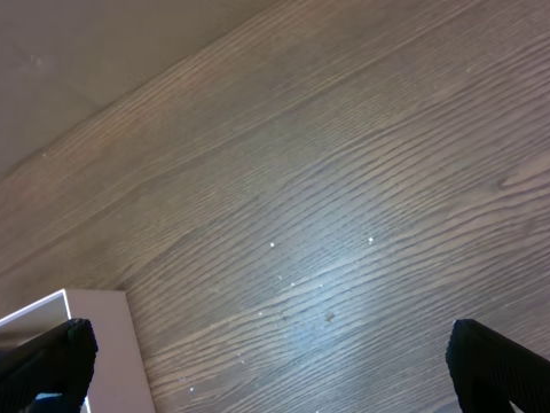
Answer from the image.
In the plane normal to the approach direction, the tool must move to align with the box @ [120, 395] by 6.2 inches left and 11.1 inches down.
The box @ [120, 395] has a depth from the camera of 15.7 inches.
